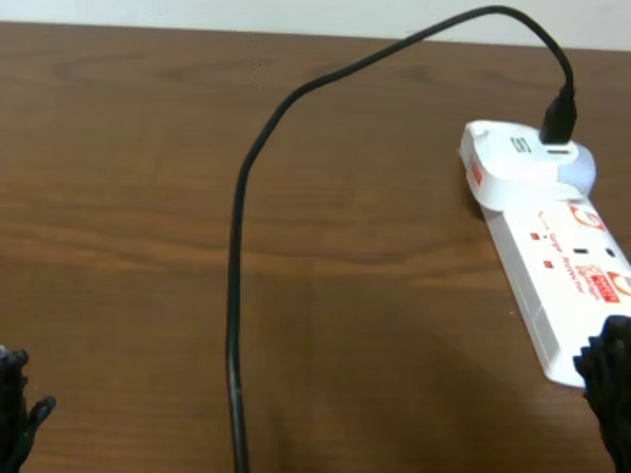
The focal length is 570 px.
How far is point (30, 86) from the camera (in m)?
0.490
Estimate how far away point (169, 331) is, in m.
0.288
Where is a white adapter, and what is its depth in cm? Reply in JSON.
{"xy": [570, 274], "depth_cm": 28.4}
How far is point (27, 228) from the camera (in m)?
0.346
